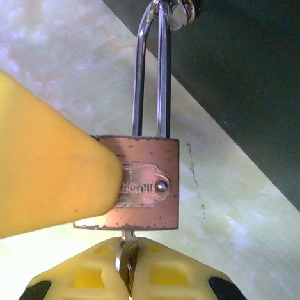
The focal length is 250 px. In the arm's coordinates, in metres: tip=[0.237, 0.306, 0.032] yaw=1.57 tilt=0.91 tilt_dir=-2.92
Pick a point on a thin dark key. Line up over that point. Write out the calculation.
Thin dark key: pixel (124, 256)
Where the gripper would land: (129, 251)
Error right in the picture ≈ 0.004 m
Error up in the picture ≈ -0.003 m
Picture right, in the arm's axes = (cos(yaw), sin(yaw)) = (cos(1.57), sin(1.57)) = (0.001, 1.000)
Picture up, in the arm's axes = (-sin(yaw), cos(yaw)) = (-1.000, 0.001)
Move = error right * picture right + error up * picture up = 0.004 * (0.001, 1.000) + (-0.003) * (-1.000, 0.001) = (0.003, 0.004) m
New position = tip + move = (0.237, 0.306) + (0.003, 0.004) = (0.240, 0.310) m
Length of the move = sqrt(0.003^2 + 0.004^2) = 0.005 m
Lined up before moving (within 0.02 m)? 0.005 < 0.02, so yes
